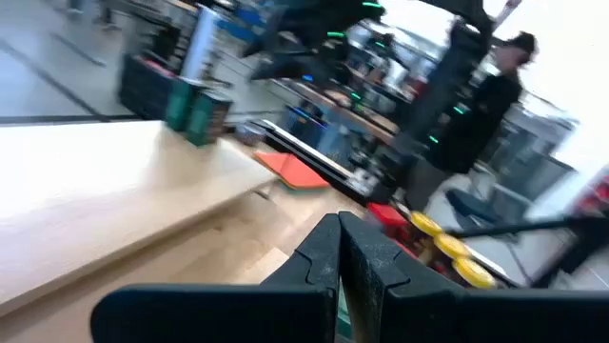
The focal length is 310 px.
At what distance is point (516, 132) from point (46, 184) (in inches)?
140.79

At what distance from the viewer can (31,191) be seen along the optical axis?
26.1 centimetres

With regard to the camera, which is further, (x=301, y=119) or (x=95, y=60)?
(x=95, y=60)

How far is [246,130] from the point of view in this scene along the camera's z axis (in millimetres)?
708

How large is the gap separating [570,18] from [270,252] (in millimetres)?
4075

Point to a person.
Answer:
(495, 95)

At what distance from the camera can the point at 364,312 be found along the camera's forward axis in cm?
7.5

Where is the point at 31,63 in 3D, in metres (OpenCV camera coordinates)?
(-2.171, -0.873, 2.413)

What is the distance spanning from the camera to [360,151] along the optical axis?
8.952 feet

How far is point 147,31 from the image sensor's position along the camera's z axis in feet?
10.865

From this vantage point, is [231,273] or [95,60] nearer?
[231,273]

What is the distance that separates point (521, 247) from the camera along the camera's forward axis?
2.908 meters

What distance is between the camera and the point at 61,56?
277.0 centimetres

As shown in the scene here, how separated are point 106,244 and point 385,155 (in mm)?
567

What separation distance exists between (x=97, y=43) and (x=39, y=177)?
4081 millimetres

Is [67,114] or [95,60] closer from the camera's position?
[67,114]

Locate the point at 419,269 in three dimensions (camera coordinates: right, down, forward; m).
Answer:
(0.024, 0.020, 0.065)

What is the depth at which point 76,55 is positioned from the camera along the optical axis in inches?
115.12
